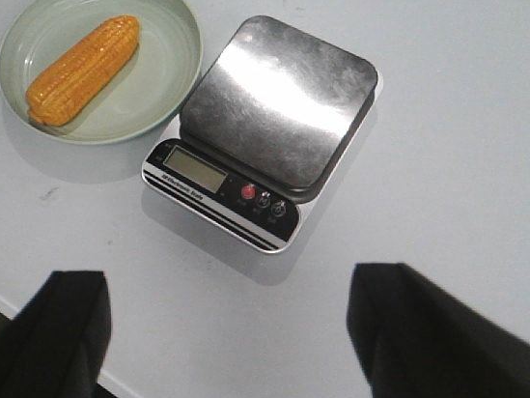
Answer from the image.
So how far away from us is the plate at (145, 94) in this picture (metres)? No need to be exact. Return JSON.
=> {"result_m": 0.46}
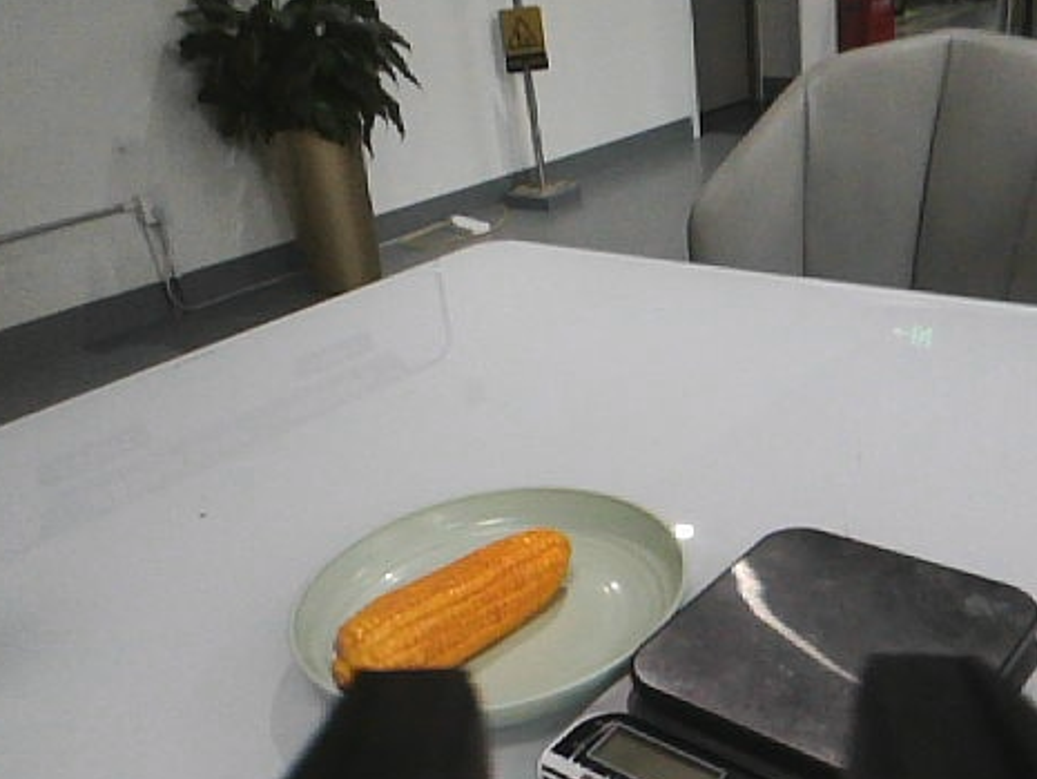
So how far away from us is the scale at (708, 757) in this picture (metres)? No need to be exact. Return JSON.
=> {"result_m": 0.43}
